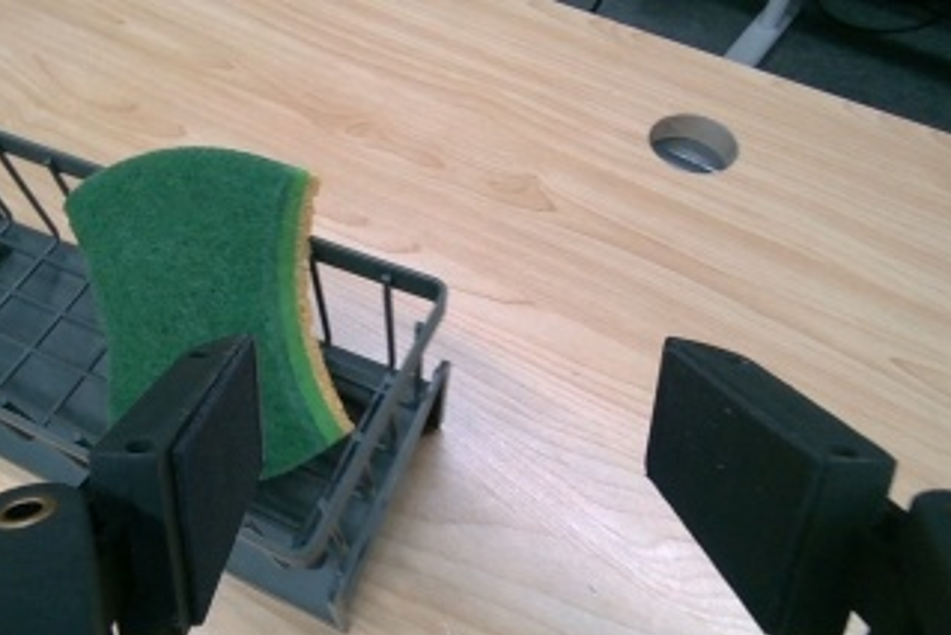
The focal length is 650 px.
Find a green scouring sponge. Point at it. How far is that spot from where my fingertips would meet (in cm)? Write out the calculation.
Where the fingertips would meet: at (455, 407), depth ≈ 11.2 cm
Green scouring sponge: at (189, 216), depth ≈ 18.4 cm
Forward = object depth − fingertip depth = 18.4 − 11.2 = 7.2 cm
Right of the fingertips ≈ -7.0 cm
Down from the fingertips ≈ -4.9 cm
Total distance = √(forward² + right² + down²) = √(7.2² + (-7.0)² + (-4.9)²) = 11.2 cm
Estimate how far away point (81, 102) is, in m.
0.396
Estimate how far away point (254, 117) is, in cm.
38.7
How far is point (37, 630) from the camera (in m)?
0.052
